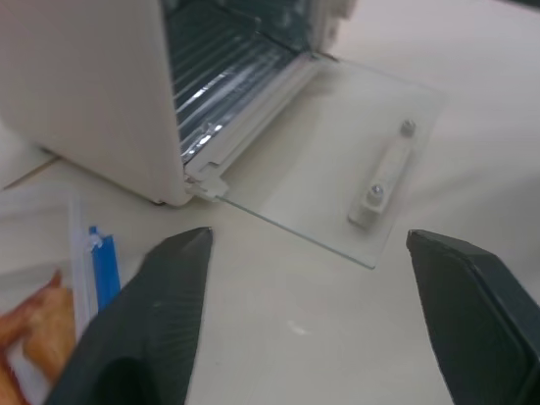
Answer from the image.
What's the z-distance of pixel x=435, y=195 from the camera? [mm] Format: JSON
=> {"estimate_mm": 321}
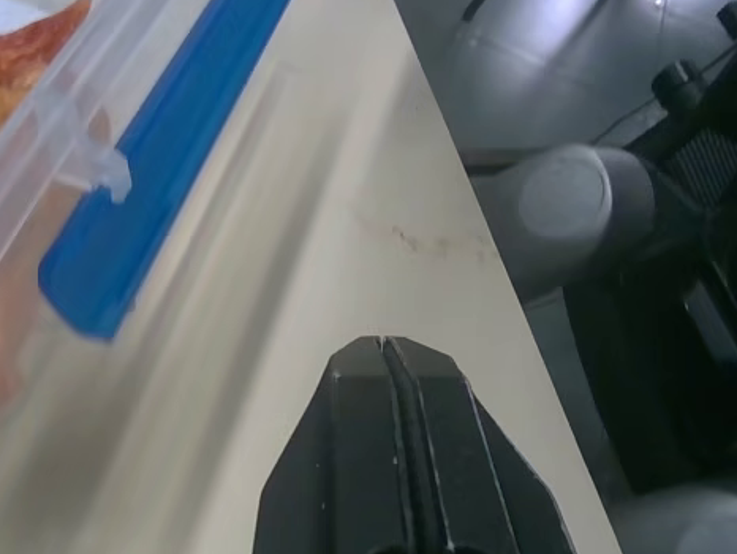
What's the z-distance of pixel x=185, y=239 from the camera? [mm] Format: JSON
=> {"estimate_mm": 192}
